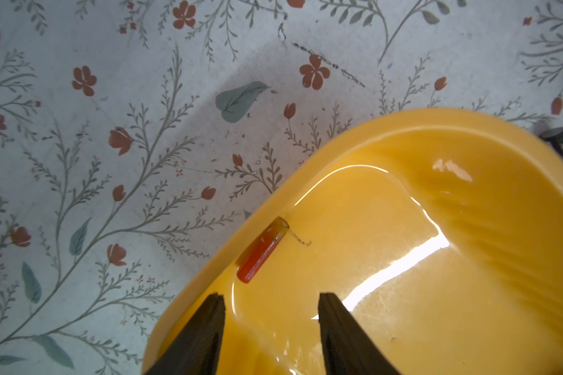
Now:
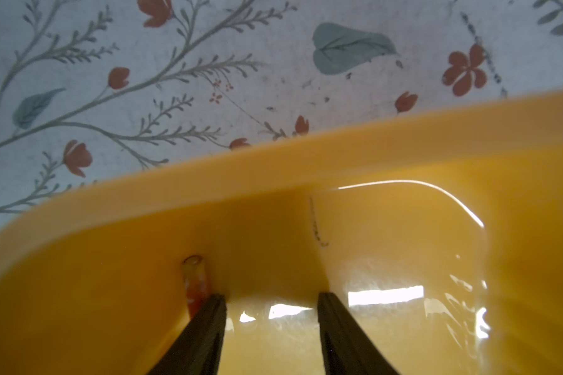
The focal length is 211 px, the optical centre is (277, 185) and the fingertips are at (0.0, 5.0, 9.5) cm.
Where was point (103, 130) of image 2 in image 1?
[124, 229]
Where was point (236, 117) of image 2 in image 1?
[196, 177]
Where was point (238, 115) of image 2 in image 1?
[197, 174]
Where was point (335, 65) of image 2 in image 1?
[237, 114]
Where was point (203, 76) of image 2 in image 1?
[166, 164]
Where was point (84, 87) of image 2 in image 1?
[101, 209]
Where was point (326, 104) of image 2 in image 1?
[244, 138]
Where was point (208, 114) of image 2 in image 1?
[180, 184]
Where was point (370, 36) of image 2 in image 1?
[248, 86]
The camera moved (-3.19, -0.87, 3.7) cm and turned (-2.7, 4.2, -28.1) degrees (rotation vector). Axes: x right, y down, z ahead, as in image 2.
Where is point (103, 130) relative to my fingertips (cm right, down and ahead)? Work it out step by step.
Same point in image 1: (124, 229)
Lens distortion: small
Without the rotation = (124, 229) rotated by (2.7, -4.2, 28.1) degrees = (99, 136)
Shift in y = 136 - 130 = 6 px, too small to triangulate
Depth by eye ≈ 9.5 cm
Right of the camera ≈ -7.8 cm
Down from the camera ≈ -2.3 cm
Offset = (right, down, depth) - fingertips = (-7.8, -2.3, 9.5) - (0.0, 5.0, 9.5) = (-7.8, -7.3, 0.0) cm
Would closing now pinch that exact spot? no
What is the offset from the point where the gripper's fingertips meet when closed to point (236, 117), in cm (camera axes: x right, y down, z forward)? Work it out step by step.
Same point in image 1: (196, 177)
Lens distortion: small
Without the rotation = (196, 177) rotated by (2.7, -4.2, 28.1) degrees = (194, 125)
Shift in x = 194 - 236 = -42 px
Pixels from centre = 194 - 277 = -83 px
Depth = (focal length * move right - pixels from centre * move ahead) / shift = (211 * (-3.19) - (-83) * 3.7) / (-42) = (-673.09 - (-307.1)) / (-42) = -365.99 / (-42) = 8.7 cm
Right of the camera ≈ -1.7 cm
Down from the camera ≈ -2.6 cm
Offset = (right, down, depth) - fingertips = (-1.7, -2.6, 8.7) - (0.0, 5.0, 9.5) = (-1.7, -7.6, -0.8) cm
Would closing now pinch that exact spot? no
